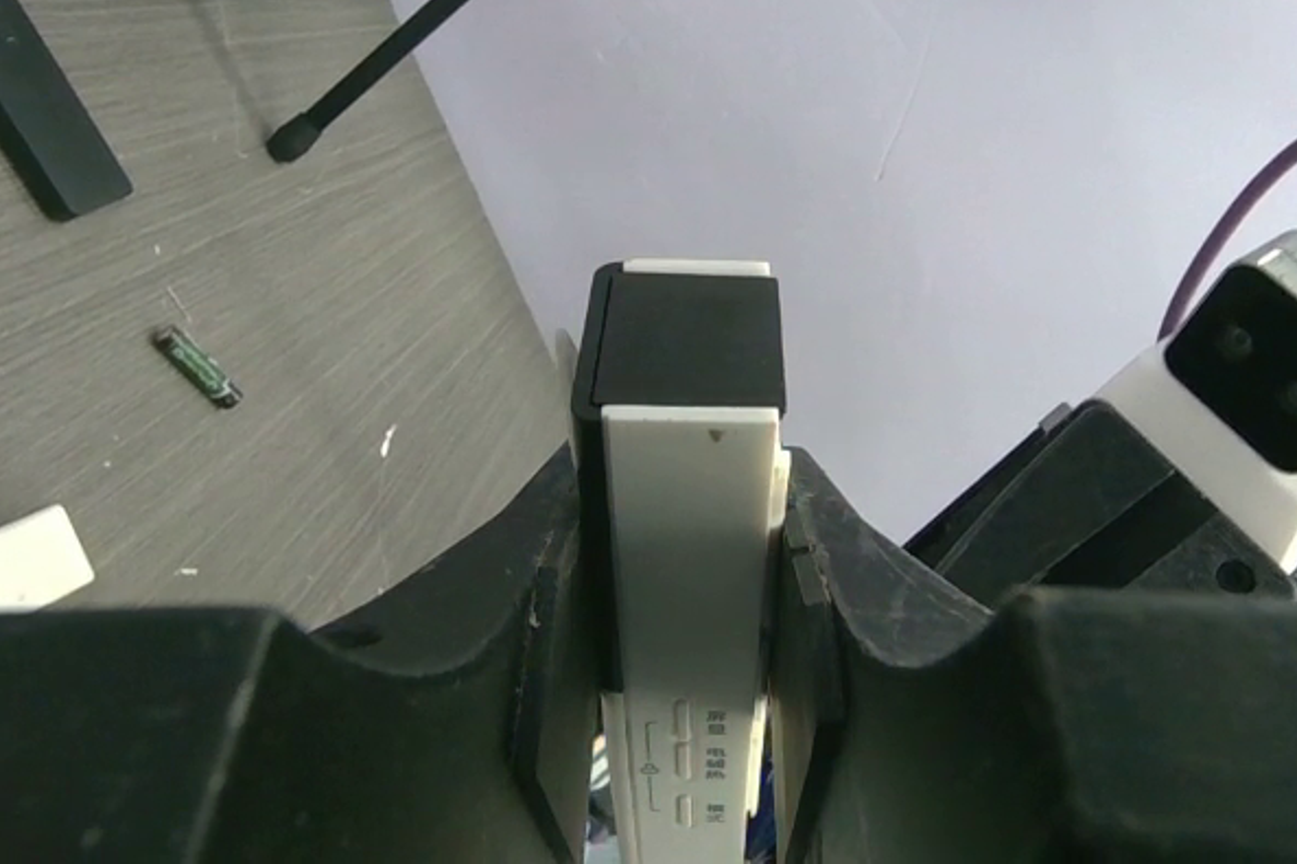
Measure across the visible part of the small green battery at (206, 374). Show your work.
Physical span ≈ 4.4 cm
Endpoints: (158, 329), (236, 403)
Span in pixels = sqrt((236 - 158)^2 + (403 - 329)^2) = 108 px
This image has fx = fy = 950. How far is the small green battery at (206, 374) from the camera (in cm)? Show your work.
Distance = focal length * physical span / span in pixels = 950 * 4.4 / 108 = 38.7 cm
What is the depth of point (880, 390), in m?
0.828
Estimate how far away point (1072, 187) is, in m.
0.763
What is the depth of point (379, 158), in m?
0.623
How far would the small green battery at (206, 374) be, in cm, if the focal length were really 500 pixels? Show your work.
Distance = focal length * physical span / span in pixels = 500 * 4.4 / 108 = 20.4 cm
